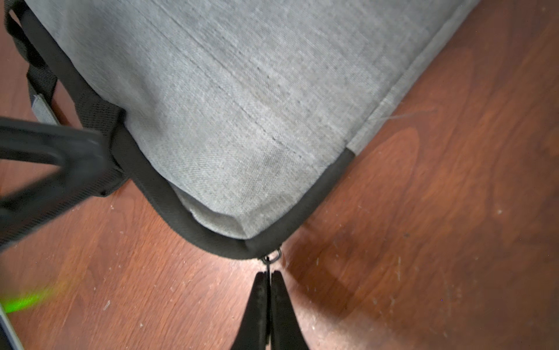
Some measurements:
farther-by point (x=185, y=112) vs point (x=300, y=302): 1.2 inches.
camera proximity point (x=286, y=290) vs point (x=165, y=82): Point (x=286, y=290).
more remote of point (x=134, y=227) and point (x=140, y=64): Point (x=134, y=227).
point (x=496, y=319) distance to camera: 3.1 inches.
